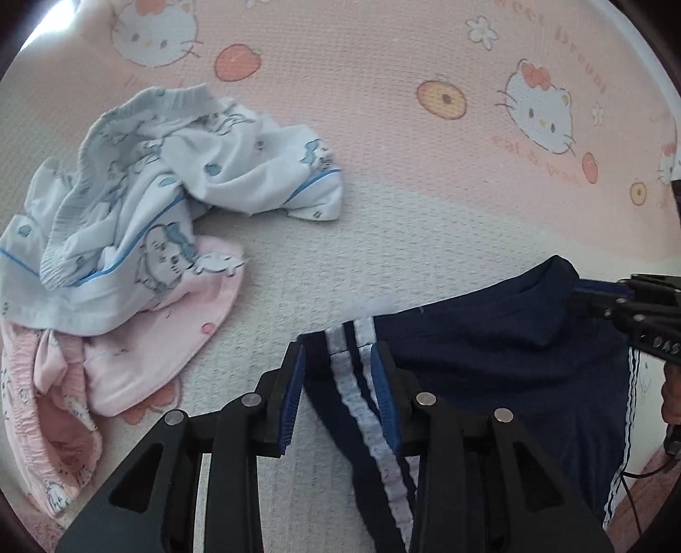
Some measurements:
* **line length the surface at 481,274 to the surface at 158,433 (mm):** 234
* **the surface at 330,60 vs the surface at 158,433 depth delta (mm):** 210
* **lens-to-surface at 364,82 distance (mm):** 284
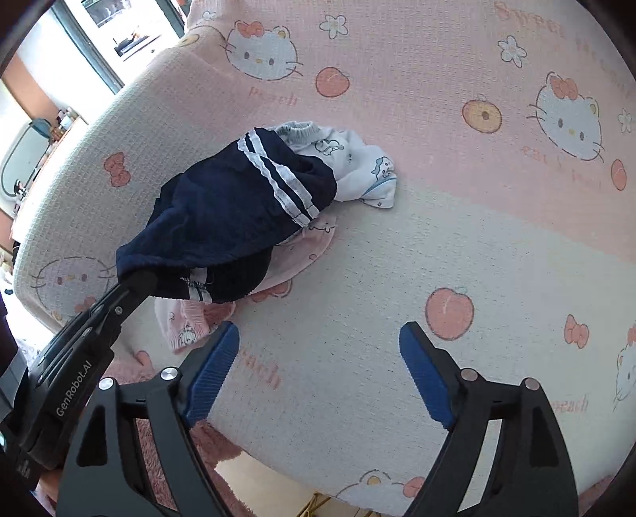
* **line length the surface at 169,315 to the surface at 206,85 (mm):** 386
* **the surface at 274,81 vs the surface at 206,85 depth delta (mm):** 80
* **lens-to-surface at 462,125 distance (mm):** 296
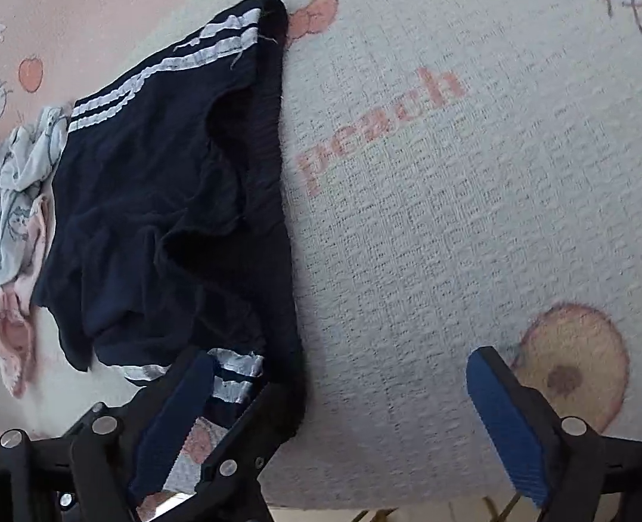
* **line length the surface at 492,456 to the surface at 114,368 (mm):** 248
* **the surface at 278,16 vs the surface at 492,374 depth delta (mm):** 98
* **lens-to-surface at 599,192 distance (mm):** 108
